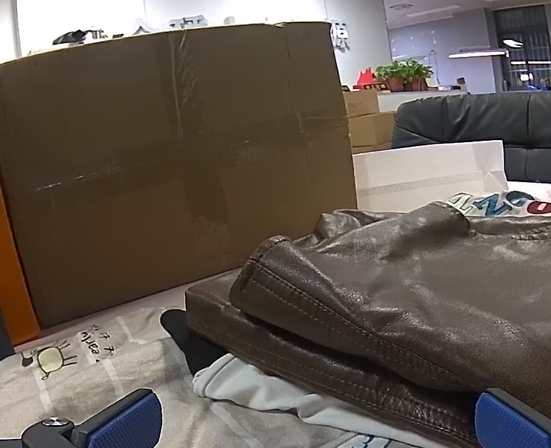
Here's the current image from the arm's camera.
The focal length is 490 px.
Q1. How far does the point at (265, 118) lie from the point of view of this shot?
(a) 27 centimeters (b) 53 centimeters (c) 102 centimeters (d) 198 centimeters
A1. b

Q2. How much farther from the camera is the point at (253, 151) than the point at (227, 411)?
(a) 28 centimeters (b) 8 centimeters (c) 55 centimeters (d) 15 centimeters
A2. a

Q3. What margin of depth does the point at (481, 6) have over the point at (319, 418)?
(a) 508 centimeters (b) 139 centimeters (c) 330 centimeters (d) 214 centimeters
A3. a

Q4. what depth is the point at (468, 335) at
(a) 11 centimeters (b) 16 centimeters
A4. b

